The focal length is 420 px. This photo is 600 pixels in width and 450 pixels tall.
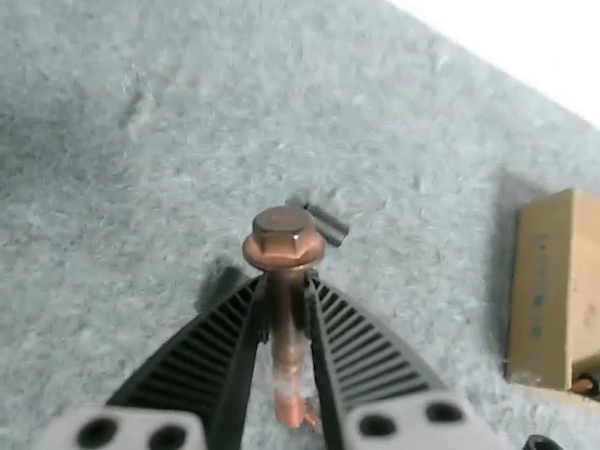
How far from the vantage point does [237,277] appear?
270 millimetres

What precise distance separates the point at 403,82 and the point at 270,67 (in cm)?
11.8

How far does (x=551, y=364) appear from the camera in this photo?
0.975 ft

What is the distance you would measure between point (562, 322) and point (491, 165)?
14.1 cm

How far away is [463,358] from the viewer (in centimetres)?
30.7

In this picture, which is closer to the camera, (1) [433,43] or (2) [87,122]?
(2) [87,122]

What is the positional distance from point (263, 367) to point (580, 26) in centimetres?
37.7

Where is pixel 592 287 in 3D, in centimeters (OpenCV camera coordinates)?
(25.4, 5.4, 36.8)

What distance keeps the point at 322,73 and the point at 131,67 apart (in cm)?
14.1

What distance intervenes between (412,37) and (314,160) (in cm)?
16.5

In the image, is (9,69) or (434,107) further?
(434,107)

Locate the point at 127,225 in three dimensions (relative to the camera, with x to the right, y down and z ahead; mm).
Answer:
(-105, 0, 256)

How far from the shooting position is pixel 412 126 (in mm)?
353

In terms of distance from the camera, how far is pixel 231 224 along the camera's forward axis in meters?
0.277

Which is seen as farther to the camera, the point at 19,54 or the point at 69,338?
the point at 19,54

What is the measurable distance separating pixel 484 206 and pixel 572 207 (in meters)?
0.063

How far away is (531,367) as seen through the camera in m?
0.313

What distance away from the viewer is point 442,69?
1.254ft

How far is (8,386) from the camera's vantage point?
21.4 cm

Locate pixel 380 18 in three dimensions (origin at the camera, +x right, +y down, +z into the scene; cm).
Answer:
(7.0, -18.2, 37.3)

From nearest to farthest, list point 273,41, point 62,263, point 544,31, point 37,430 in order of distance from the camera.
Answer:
point 37,430, point 62,263, point 273,41, point 544,31

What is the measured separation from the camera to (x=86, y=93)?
270mm

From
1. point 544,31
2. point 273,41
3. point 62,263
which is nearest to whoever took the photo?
point 62,263
